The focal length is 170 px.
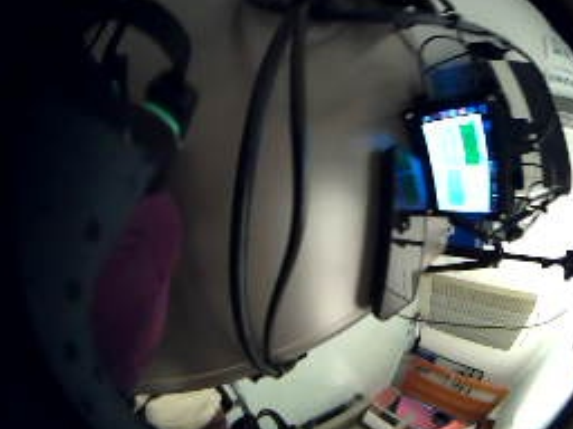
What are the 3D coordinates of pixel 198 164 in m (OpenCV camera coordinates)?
(-0.043, -0.023, 0.075)

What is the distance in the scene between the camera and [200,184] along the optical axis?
3.01 inches

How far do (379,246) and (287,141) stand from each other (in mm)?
110

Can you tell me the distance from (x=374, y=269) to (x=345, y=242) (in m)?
0.047

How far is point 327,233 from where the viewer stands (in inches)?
4.17

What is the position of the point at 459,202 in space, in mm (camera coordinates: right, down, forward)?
(182, -13, 120)

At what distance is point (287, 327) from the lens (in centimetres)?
10.0

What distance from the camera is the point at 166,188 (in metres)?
0.069

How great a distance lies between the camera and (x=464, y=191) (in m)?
0.111

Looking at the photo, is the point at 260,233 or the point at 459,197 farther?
the point at 459,197

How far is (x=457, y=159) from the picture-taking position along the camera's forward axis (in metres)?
0.105

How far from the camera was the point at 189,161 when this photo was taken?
72 millimetres

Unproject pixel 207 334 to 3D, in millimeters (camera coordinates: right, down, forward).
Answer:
(-47, 66, 78)

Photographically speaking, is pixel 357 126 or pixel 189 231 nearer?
pixel 189 231

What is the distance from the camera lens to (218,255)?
0.082 meters

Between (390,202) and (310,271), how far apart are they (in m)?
0.083

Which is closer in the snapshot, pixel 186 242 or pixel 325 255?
pixel 186 242

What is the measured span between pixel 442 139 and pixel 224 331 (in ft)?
0.770

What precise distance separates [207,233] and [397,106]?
20.6 centimetres

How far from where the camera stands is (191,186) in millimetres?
73

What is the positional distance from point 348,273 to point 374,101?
0.153 metres
